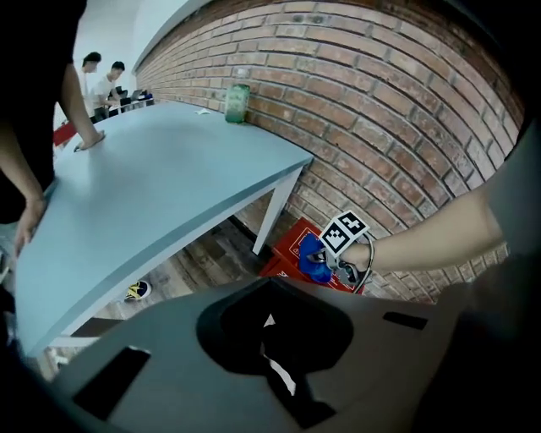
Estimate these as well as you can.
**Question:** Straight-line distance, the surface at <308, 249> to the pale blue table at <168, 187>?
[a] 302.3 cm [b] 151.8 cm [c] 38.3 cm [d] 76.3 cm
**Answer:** [c] 38.3 cm

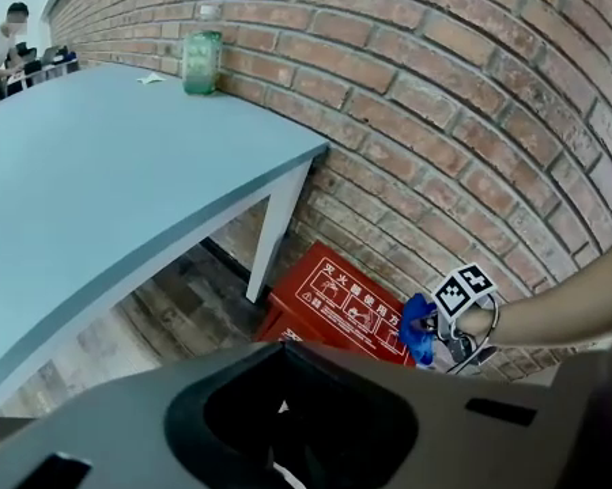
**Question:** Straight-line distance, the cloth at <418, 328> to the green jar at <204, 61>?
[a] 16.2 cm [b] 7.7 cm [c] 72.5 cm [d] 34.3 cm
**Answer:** [c] 72.5 cm

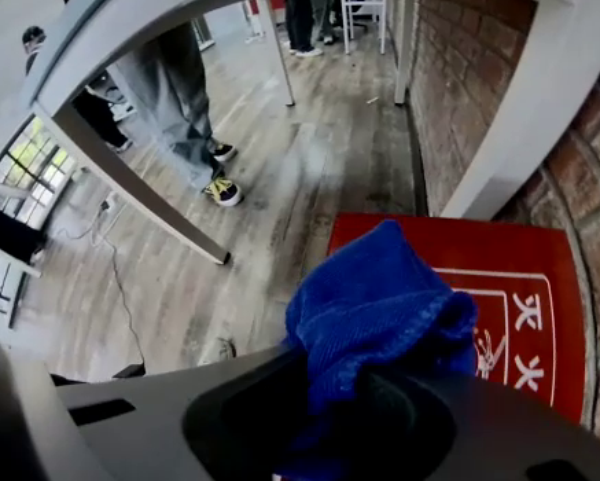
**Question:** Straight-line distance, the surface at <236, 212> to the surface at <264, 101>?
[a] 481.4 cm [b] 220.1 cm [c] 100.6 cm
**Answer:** [c] 100.6 cm

